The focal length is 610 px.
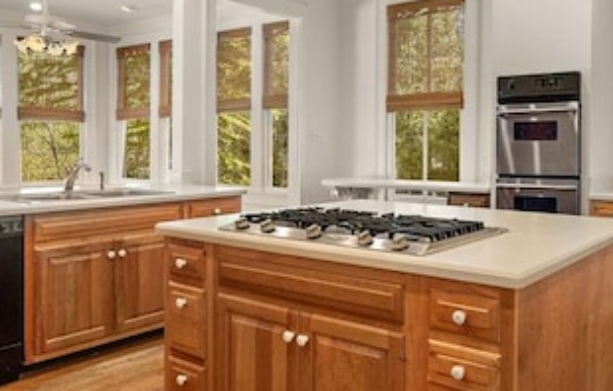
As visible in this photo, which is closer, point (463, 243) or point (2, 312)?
point (463, 243)

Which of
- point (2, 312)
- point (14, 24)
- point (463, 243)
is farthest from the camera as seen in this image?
point (14, 24)

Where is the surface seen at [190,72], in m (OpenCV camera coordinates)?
(-0.82, -0.93, 4.74)

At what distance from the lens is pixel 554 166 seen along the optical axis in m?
4.00

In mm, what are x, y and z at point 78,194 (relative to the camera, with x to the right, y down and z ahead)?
(-1516, -19, 4593)

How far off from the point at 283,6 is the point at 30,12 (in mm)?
3423

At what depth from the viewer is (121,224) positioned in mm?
3928

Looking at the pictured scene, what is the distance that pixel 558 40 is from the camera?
399cm

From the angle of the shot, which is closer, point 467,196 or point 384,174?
point 467,196

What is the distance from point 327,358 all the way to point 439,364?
42 cm

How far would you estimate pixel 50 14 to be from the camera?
25.3 feet

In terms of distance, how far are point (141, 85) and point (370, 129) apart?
11.9ft

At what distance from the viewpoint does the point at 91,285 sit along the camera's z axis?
3810 mm

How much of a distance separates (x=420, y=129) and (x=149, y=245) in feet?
8.74

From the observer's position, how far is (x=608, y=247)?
2036 mm

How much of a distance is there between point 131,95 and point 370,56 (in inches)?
149

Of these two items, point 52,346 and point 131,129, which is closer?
point 52,346

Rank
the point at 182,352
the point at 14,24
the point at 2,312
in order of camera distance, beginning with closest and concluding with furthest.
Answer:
the point at 182,352, the point at 2,312, the point at 14,24

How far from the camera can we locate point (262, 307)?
2.14 metres

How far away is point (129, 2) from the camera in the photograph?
703 centimetres

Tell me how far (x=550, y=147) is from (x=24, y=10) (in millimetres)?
6135

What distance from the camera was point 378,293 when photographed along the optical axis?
1.78 meters

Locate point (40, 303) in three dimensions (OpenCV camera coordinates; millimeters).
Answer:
(-1359, 562, 3599)
